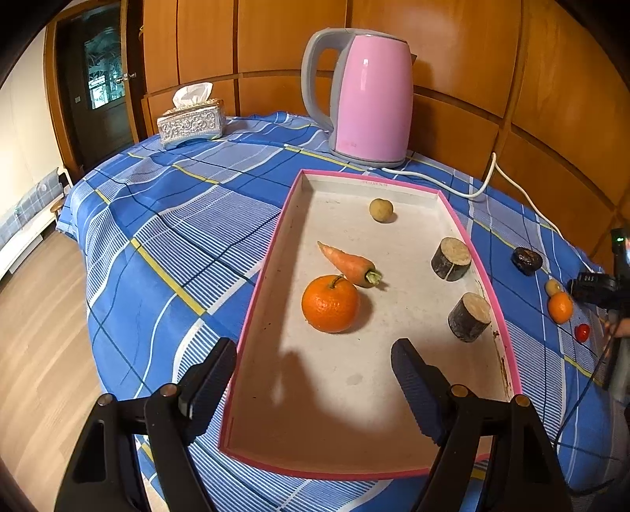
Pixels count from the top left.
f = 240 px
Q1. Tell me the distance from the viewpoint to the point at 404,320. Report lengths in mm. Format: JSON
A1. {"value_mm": 175}

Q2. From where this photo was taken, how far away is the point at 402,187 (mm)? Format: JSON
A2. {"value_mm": 275}

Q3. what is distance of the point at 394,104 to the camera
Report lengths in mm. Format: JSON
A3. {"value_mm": 285}

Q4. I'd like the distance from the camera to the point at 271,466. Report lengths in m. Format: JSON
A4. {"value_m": 0.086}

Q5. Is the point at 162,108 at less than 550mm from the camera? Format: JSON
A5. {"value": false}

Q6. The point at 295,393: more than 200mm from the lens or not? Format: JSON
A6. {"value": false}

